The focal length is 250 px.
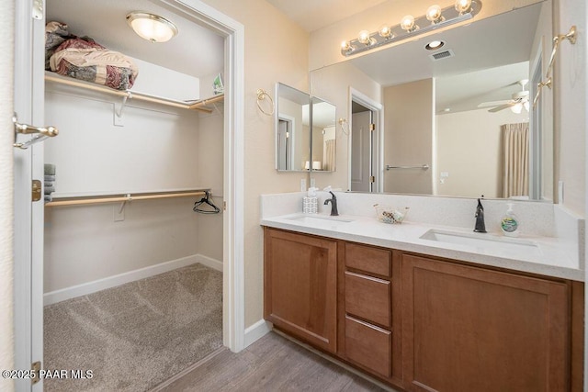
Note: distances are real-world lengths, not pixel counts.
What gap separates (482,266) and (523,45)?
4.41ft

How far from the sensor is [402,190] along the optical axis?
6.10 feet

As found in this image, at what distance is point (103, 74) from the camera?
228 centimetres

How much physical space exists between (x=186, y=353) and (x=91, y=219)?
1780 millimetres

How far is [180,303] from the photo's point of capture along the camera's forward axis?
237 cm

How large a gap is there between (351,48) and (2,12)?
6.55 feet

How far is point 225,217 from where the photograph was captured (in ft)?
5.71

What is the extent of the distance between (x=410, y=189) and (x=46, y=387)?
2.50 metres

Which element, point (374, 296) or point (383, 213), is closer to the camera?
point (374, 296)

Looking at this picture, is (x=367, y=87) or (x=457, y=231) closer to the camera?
(x=457, y=231)

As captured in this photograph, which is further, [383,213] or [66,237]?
[66,237]

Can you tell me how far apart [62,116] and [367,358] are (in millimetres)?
3141

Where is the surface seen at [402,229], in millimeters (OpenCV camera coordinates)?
(666, 202, 1544)

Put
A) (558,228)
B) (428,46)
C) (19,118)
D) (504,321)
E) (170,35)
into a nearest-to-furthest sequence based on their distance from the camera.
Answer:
(19,118) → (504,321) → (558,228) → (428,46) → (170,35)

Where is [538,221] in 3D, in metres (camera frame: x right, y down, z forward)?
(1.32, 0.14, 1.36)

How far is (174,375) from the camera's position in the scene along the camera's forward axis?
4.94 feet

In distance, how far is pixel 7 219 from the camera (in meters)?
0.51

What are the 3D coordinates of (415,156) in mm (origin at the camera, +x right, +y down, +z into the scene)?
(872, -283, 1809)

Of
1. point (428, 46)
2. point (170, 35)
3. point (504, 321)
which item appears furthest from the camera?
point (170, 35)

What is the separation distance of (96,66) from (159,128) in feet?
2.85

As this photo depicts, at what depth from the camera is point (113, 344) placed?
5.79ft

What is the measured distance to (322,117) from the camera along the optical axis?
2.28 meters

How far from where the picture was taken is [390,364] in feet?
4.23
